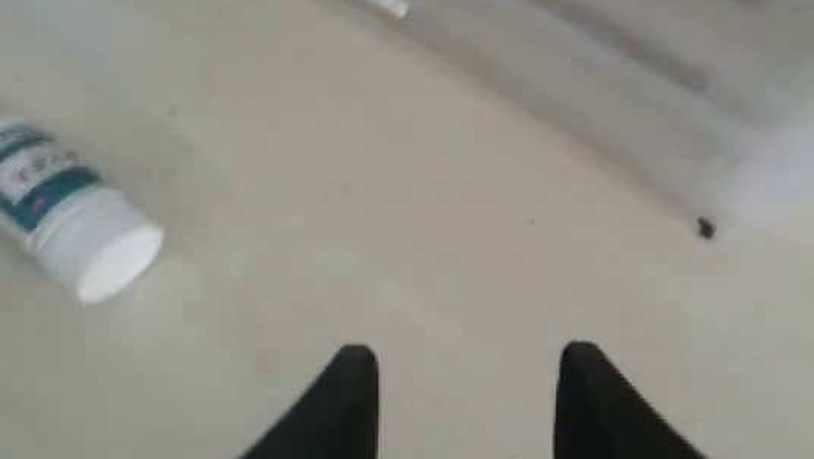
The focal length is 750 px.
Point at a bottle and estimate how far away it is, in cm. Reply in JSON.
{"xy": [50, 201], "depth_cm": 25.8}
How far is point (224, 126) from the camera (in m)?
0.314
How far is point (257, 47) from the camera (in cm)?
33.0
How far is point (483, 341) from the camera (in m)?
0.290
